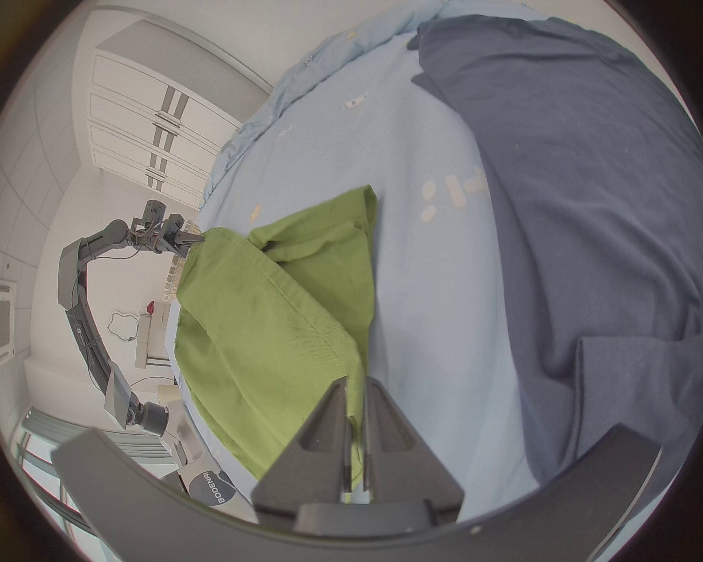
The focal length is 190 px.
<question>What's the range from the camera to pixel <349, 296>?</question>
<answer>12.0 centimeters</answer>
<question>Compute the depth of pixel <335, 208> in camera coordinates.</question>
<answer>13.4 centimeters</answer>
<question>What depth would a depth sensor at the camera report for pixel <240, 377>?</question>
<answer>15.3 centimeters</answer>
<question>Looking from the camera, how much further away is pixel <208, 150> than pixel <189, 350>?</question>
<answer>86.9 centimeters</answer>
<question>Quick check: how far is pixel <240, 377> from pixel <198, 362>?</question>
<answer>14.4 centimeters</answer>
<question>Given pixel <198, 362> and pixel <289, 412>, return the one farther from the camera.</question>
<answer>Pixel <198, 362></answer>
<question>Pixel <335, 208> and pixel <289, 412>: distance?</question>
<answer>15.0 centimeters</answer>
